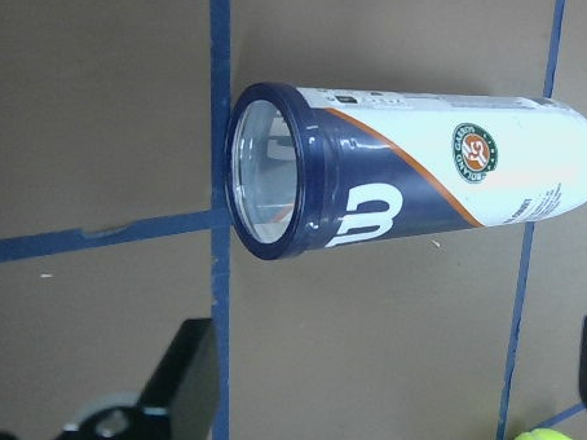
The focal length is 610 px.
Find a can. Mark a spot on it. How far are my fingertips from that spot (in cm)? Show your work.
Where the fingertips would meet: pixel (397, 327), depth ≈ 15.9 cm
Can: pixel (331, 168), depth ≈ 24.1 cm
Forward = object depth − fingertip depth = 24.1 − 15.9 = 8.2 cm
Right of the fingertips ≈ -2.1 cm
Down from the fingertips ≈ -4.3 cm
Straight-line distance = √(forward² + right² + down²) = √(8.2² + (-2.1)² + (-4.3)²) = 9.5 cm
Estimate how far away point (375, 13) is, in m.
0.327
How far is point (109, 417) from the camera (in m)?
0.099
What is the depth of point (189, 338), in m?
0.132
